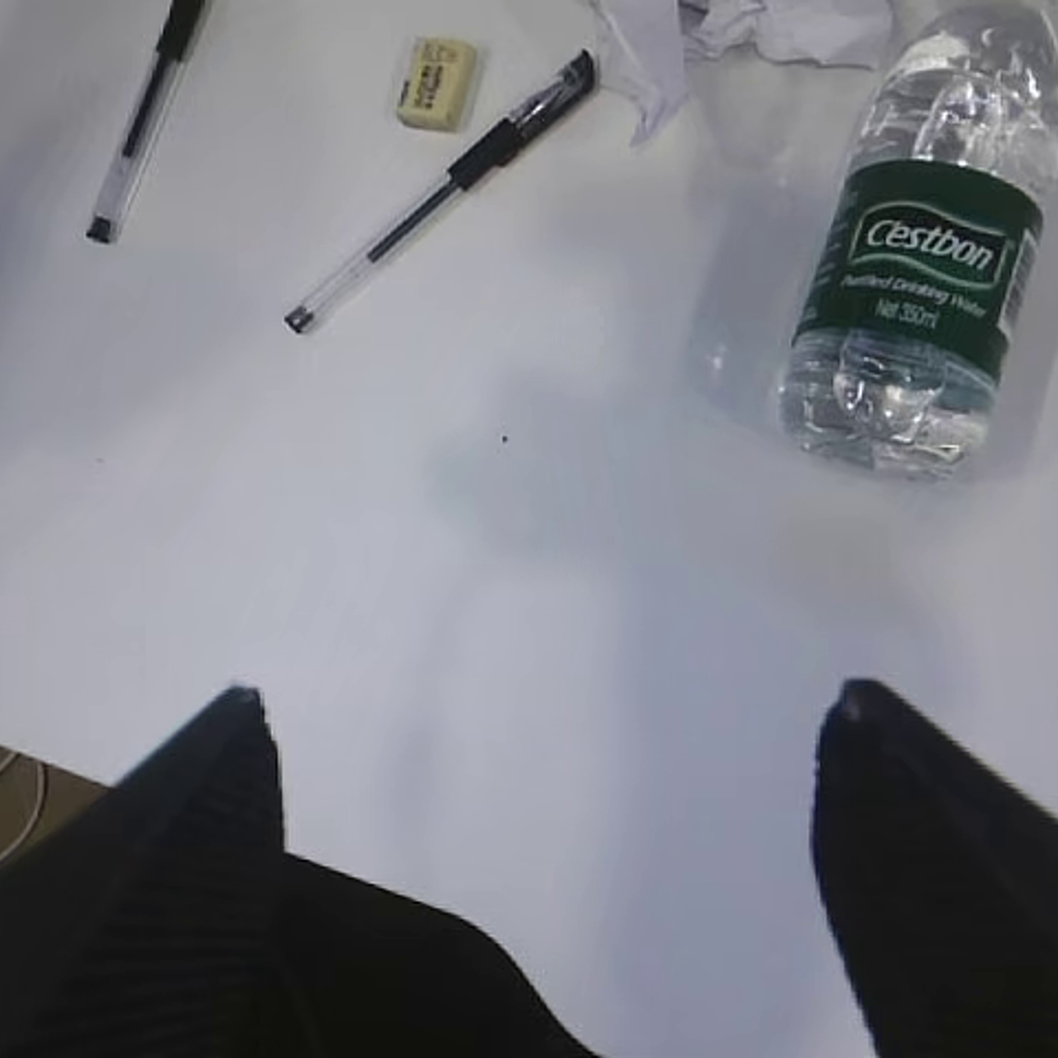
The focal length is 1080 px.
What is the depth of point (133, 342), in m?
0.430
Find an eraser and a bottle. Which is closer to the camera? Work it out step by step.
Eraser: pixel (435, 80), depth ≈ 40.9 cm
Bottle: pixel (922, 243), depth ≈ 30.7 cm
Depths: 30.7 < 40.9
Closer to the camera: bottle
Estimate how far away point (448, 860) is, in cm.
36.1
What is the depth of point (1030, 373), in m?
0.349
